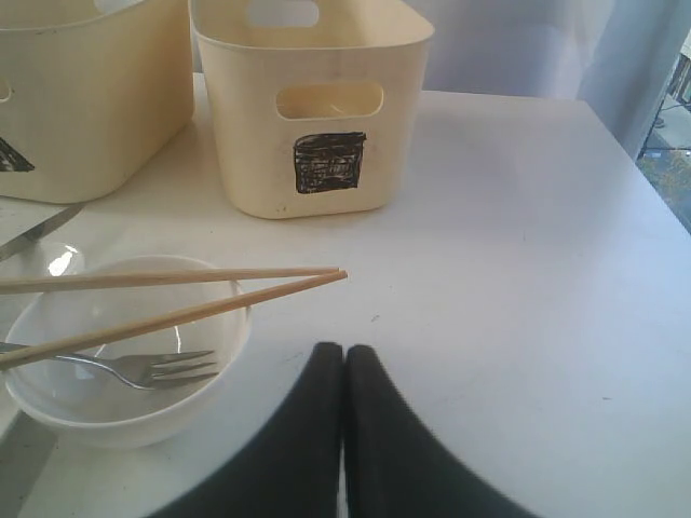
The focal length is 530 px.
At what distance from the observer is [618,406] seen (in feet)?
0.950

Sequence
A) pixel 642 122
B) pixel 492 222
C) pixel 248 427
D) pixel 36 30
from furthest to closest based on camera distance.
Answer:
1. pixel 642 122
2. pixel 492 222
3. pixel 36 30
4. pixel 248 427

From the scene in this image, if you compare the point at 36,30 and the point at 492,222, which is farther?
the point at 492,222

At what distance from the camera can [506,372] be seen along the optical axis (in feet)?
1.006

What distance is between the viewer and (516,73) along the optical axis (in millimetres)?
763

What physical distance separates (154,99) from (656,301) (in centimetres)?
42.7

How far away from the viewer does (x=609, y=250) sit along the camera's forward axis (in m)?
0.403

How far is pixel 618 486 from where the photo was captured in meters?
0.251

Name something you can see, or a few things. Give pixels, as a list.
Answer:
- clear bowl (113, 403)

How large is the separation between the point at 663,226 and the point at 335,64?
29.3 cm

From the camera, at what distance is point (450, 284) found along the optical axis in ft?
1.205

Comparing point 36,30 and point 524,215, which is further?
point 524,215

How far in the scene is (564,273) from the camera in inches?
14.94

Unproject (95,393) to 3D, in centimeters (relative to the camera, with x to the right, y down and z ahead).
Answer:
(-13.2, 8.3, 28.6)

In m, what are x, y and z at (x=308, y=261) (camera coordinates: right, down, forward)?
(-0.026, 0.018, 0.383)

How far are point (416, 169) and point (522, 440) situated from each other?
0.927 feet

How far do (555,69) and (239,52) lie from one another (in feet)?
1.885

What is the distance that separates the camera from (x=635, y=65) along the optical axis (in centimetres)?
71.4
